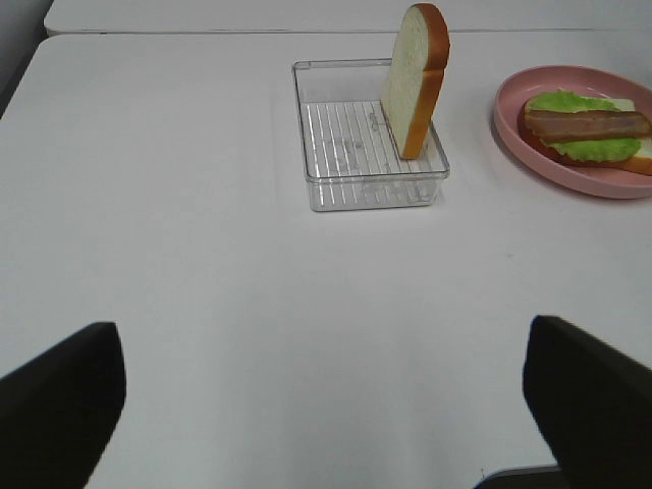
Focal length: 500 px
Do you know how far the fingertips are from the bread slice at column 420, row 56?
0.400 m.
